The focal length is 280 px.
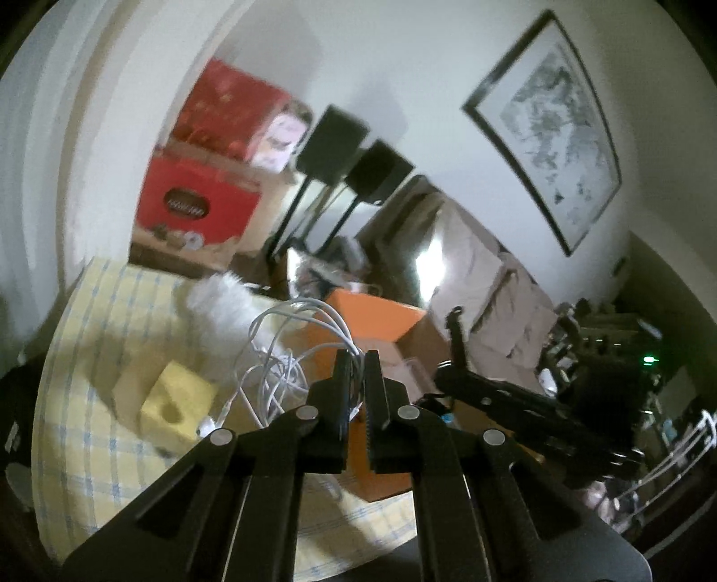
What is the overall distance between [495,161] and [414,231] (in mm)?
635

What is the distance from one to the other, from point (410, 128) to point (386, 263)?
593 mm

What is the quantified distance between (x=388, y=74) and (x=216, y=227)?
873mm

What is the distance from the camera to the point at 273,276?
830 millimetres

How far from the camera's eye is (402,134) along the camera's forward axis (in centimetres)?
103.7

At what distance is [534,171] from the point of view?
128.6 cm

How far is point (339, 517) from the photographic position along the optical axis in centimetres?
23.4

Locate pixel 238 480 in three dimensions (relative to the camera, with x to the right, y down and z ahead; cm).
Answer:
(-3.4, 5.4, 6.0)

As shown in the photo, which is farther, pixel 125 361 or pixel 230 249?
pixel 230 249

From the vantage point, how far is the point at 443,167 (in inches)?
46.32

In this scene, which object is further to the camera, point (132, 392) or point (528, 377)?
point (528, 377)

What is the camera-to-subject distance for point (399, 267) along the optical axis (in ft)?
3.37

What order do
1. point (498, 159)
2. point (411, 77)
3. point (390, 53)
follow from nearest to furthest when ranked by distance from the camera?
point (390, 53), point (411, 77), point (498, 159)

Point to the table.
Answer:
(89, 358)

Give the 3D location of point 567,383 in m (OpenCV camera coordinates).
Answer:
(1.774, 0.787, 1.755)

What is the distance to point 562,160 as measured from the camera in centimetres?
126.7

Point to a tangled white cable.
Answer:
[287,340]

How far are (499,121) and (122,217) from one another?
4.924 ft

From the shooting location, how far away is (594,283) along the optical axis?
242.6 centimetres
